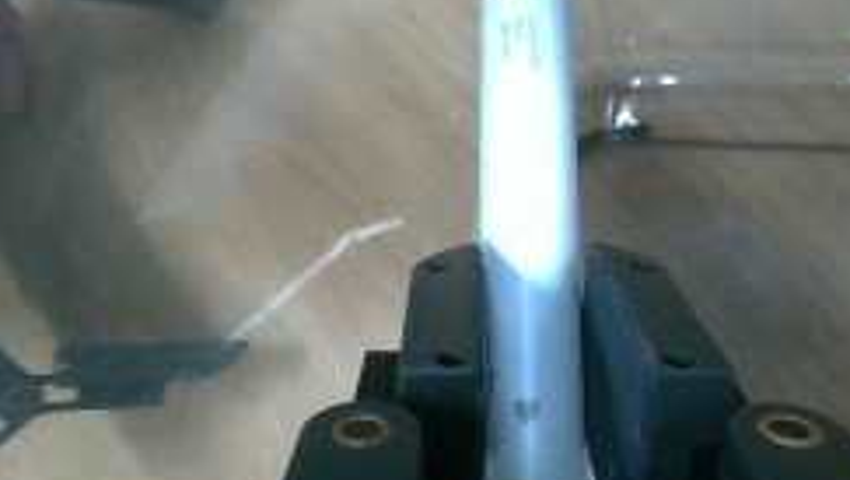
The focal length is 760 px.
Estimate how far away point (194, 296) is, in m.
0.203
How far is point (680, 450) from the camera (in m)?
0.076
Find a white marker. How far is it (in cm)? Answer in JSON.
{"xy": [526, 131], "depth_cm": 11.6}
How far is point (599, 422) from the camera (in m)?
0.090
